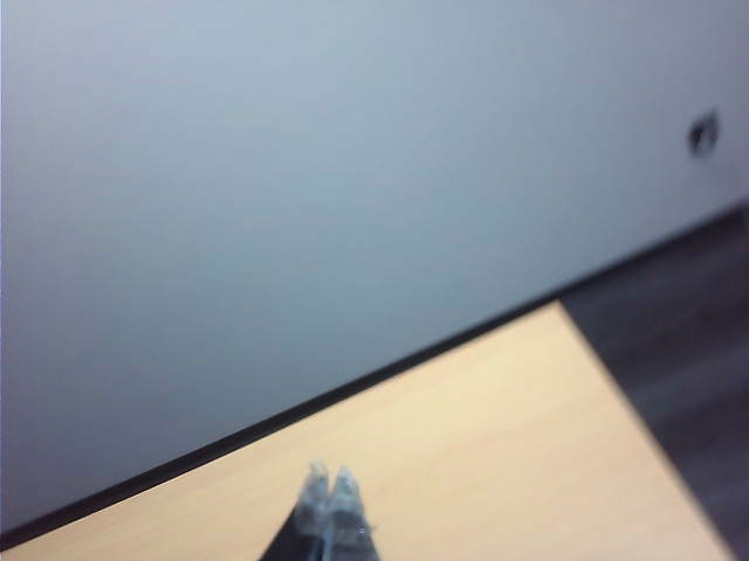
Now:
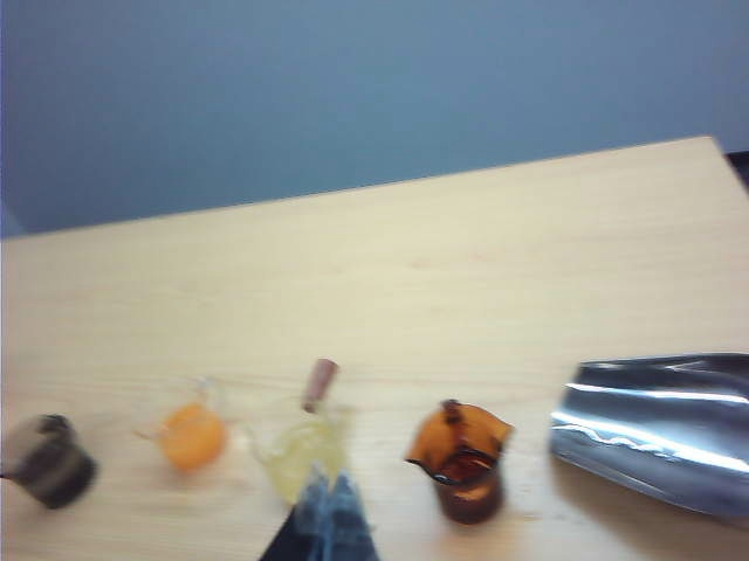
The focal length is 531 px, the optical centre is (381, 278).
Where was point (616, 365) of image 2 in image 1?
out of view
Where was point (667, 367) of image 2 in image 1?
out of view
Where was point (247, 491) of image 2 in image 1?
out of view
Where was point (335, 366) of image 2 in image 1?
out of view
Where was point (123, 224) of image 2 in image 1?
[77, 528]
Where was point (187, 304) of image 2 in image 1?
out of view
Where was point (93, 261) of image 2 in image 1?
out of view
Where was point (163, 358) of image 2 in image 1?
out of view
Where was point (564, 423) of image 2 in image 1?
out of view
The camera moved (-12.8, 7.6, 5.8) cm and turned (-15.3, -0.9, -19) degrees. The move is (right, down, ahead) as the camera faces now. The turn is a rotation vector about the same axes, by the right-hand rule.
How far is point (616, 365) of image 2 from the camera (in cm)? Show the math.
In image 1: out of view, so can't triangulate
Estimated depth ≈ 40.3 cm
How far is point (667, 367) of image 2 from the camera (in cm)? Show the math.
In image 1: out of view, so can't triangulate
Estimated depth ≈ 38.4 cm
